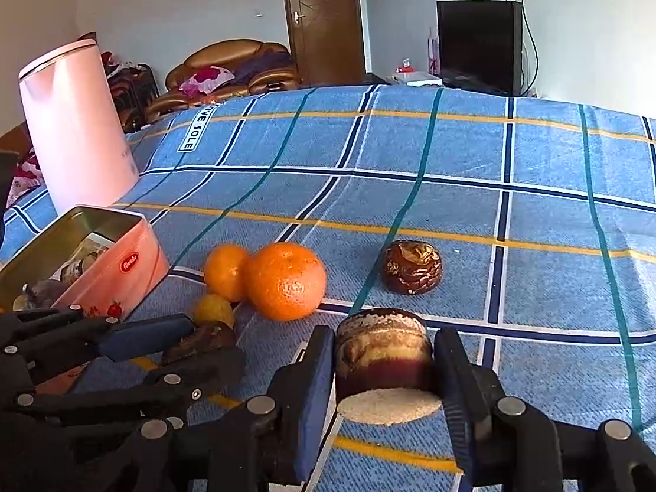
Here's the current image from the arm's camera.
### Facing the lens head-on, would the blue plaid cloth seen at [596, 279] be off to your right or left?
left

### Suppose a robot labels objects in order along a horizontal pass, and the orange seen at [284, 274] gets an earlier label than the dark purple-brown fruit seen at [412, 269]. Did it start at the left or right?
left

